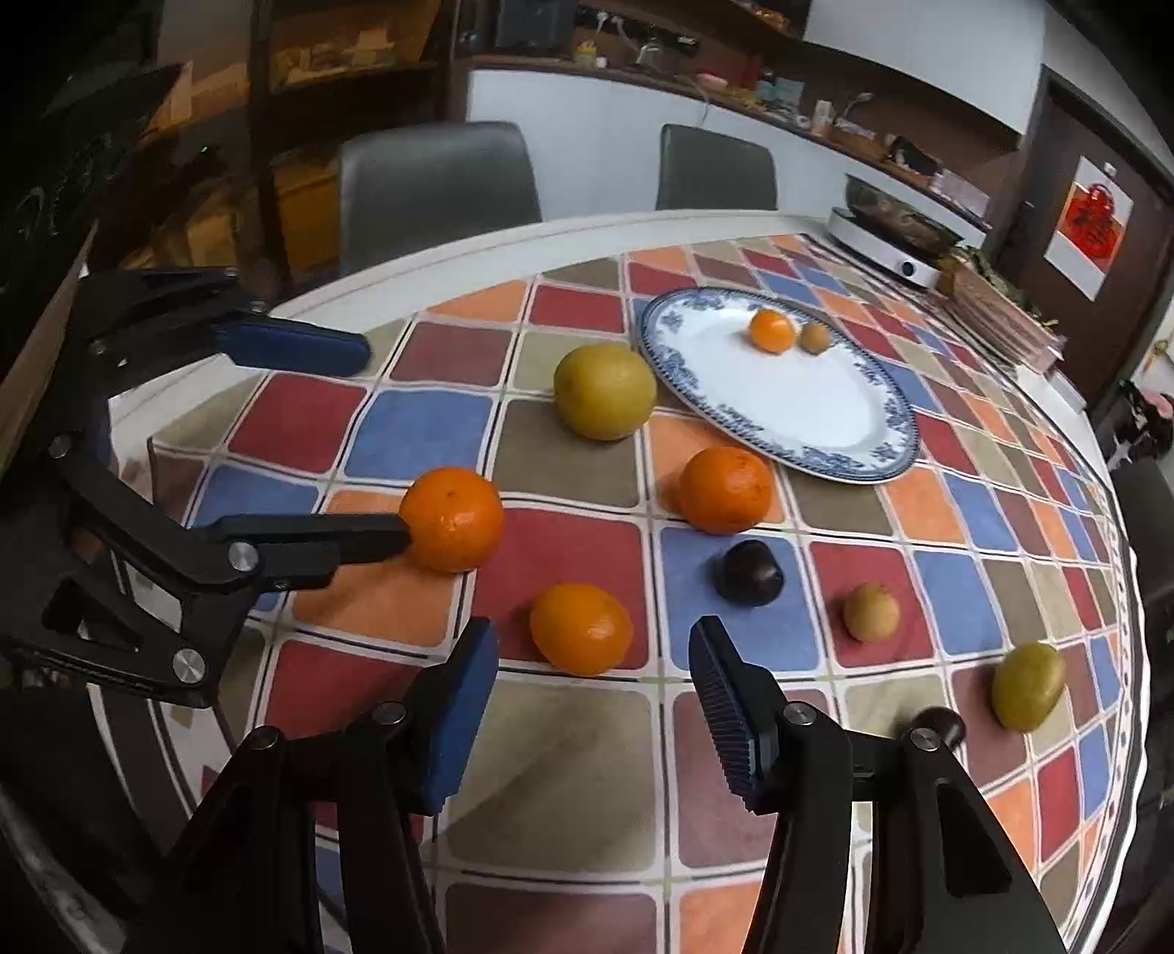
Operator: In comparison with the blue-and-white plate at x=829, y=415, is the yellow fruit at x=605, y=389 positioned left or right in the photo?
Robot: left
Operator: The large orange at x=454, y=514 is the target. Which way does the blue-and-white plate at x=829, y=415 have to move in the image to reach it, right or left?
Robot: left
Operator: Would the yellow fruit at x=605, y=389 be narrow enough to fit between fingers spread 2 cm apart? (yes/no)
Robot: no
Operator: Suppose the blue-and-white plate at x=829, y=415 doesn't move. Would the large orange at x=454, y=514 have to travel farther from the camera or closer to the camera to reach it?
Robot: farther
